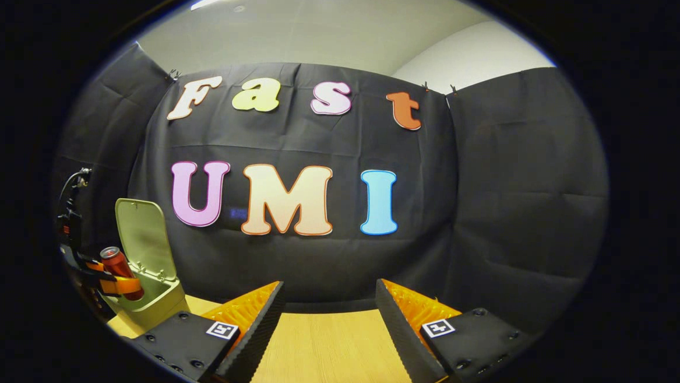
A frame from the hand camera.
Camera distance of point <408, 91>? Roughly is fine.
=> roughly 93 cm
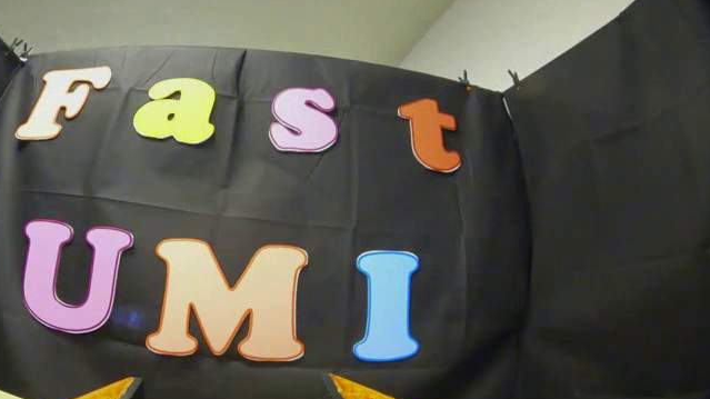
Camera distance of point <0, 363>? Roughly is fine.
=> roughly 48 cm
